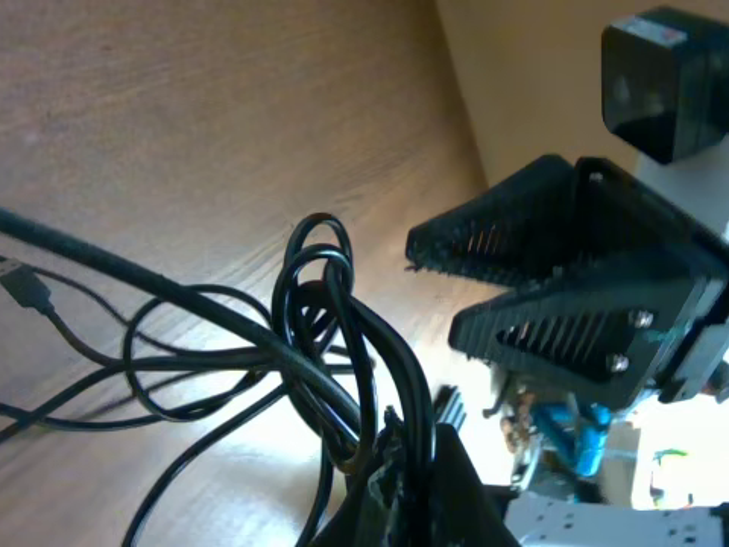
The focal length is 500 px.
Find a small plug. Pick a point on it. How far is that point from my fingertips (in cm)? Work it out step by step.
Where the fingertips would meet: at (424, 449), depth ≈ 9.5 cm
Small plug: at (22, 283), depth ≈ 29.3 cm
Forward = object depth - fingertip depth = 29.3 - 9.5 = 19.8 cm
Right of the fingertips ≈ -24.4 cm
Down from the fingertips ≈ -2.8 cm
Straight-line distance = √(forward² + right² + down²) = √(19.8² + (-24.4)² + (-2.8)²) = 31.5 cm
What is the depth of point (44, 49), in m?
0.316
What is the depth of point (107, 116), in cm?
34.7
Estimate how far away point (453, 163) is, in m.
0.808
